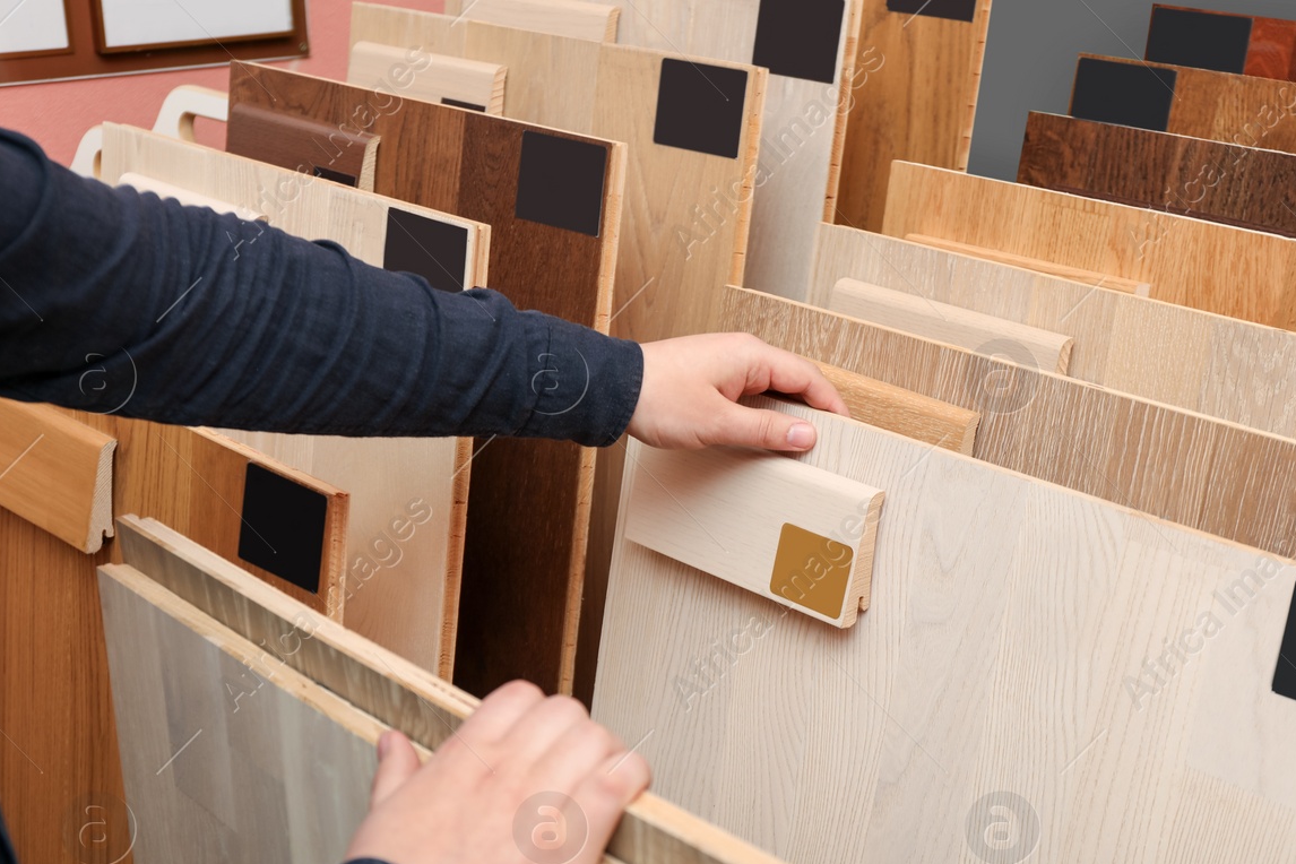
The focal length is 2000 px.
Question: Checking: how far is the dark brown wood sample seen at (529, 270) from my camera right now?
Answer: 1361 mm

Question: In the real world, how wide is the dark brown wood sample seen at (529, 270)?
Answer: 287 mm

